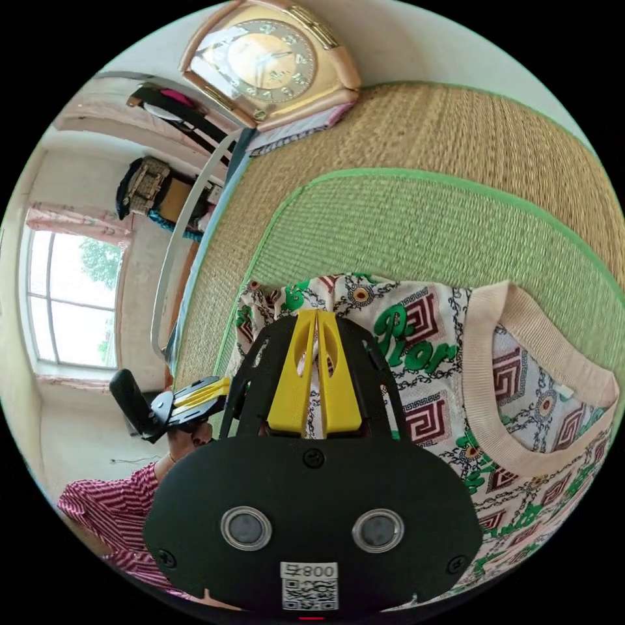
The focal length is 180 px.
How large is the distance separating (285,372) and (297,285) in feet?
0.397

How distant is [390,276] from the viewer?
128mm

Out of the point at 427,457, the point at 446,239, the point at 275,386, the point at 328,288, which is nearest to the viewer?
the point at 427,457

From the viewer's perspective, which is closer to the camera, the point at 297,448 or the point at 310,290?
the point at 297,448

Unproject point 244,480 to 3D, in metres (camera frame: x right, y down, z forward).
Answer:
(-0.019, 0.044, 0.037)

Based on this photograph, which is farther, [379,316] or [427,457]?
[379,316]

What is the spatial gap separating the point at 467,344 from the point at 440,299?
3.3 cm

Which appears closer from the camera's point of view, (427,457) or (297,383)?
(427,457)

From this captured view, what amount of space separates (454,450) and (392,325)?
3.95 inches

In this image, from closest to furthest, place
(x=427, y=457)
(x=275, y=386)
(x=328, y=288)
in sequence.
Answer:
1. (x=427, y=457)
2. (x=275, y=386)
3. (x=328, y=288)

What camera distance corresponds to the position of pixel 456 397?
0.089 meters

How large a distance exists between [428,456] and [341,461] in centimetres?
2.9

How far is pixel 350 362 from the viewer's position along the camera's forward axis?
8.3 centimetres

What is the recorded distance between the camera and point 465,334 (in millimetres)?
90

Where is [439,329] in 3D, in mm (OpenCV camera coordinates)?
(81, 6, 102)

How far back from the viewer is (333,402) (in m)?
0.068

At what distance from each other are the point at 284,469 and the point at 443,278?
13.5 centimetres

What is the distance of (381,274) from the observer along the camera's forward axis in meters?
0.133

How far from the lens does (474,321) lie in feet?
0.281

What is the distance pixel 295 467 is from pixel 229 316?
10.62 inches

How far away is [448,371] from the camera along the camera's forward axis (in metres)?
0.096

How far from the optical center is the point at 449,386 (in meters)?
0.093

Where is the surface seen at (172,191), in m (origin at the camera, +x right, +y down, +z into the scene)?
(-1.351, -1.232, 1.160)
